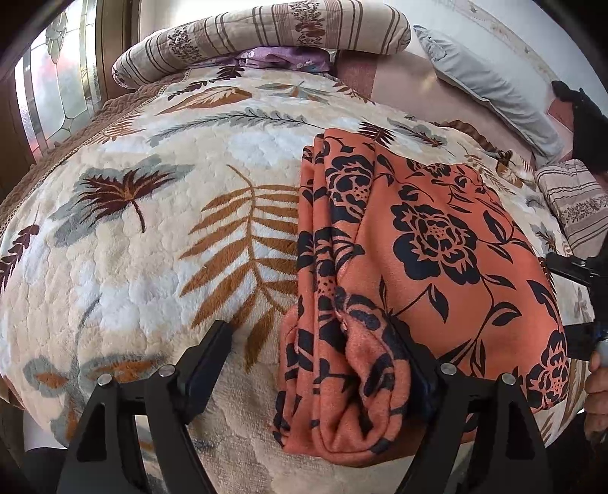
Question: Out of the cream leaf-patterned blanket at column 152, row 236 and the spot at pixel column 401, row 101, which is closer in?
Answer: The cream leaf-patterned blanket at column 152, row 236

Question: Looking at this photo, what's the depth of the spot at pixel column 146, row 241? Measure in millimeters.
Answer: 137 millimeters

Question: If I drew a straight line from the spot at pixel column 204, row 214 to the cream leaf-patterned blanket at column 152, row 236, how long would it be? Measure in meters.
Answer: 0.04 meters

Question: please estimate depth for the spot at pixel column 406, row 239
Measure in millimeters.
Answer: 121 millimeters

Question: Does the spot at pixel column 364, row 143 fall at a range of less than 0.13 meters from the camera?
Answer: No

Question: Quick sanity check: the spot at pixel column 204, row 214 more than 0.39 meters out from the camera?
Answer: No

